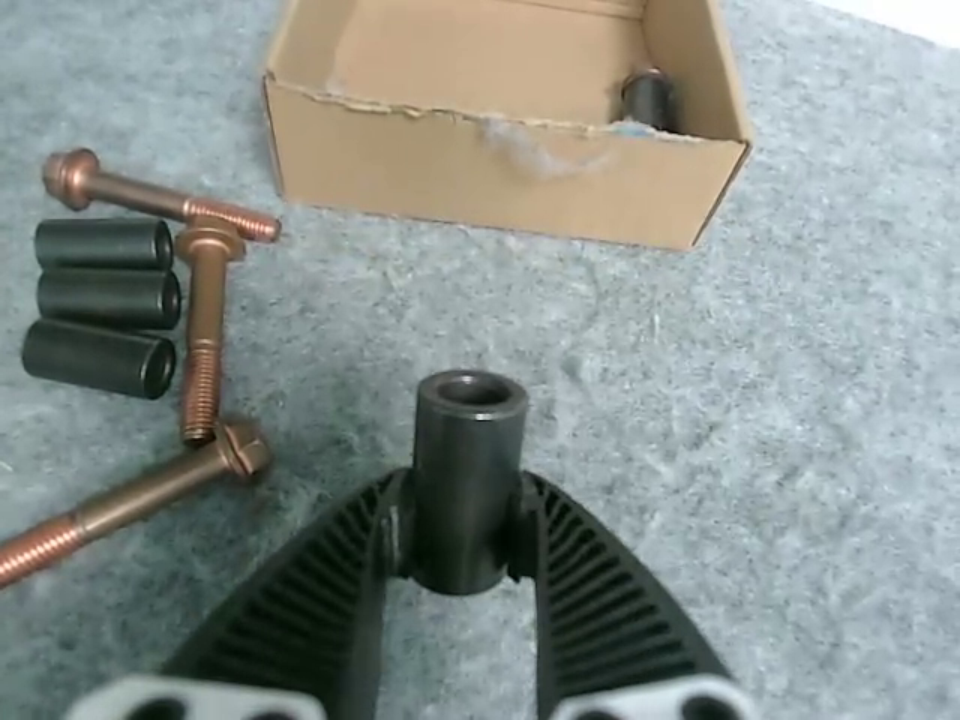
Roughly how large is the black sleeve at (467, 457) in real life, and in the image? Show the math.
Real span ≈ 4.1 cm
Edge pixels: (458, 595), (474, 370)
Span in the image = sqrt((474 - 458)^2 + (595 - 370)^2) = 226 px
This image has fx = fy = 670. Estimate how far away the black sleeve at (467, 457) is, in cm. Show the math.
Depth = focal length * real span / span in the image = 670 * 4.1 / 226 = 12.2 cm
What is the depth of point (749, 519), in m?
0.201
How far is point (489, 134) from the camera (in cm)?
21.2
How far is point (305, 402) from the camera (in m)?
0.202
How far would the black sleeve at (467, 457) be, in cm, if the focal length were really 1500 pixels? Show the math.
Depth = focal length * real span / span in the image = 1500 * 4.1 / 226 = 27.2 cm
